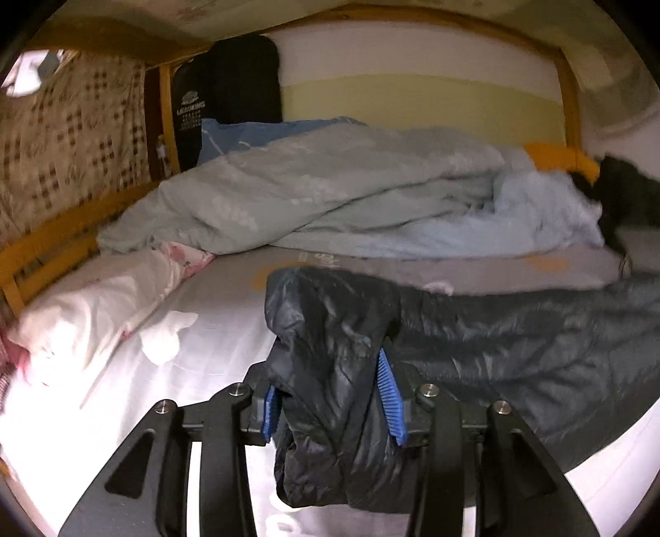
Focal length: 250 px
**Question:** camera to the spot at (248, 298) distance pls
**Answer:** around 43.2 centimetres

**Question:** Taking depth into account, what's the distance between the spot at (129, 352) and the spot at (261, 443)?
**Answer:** around 38.5 centimetres

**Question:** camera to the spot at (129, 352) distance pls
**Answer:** around 29.9 centimetres

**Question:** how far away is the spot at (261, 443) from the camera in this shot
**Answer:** around 6.2 centimetres

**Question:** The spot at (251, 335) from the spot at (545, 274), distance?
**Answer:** around 55.4 centimetres

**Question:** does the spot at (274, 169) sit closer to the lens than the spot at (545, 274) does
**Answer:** no

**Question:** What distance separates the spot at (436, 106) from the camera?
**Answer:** around 82.4 centimetres

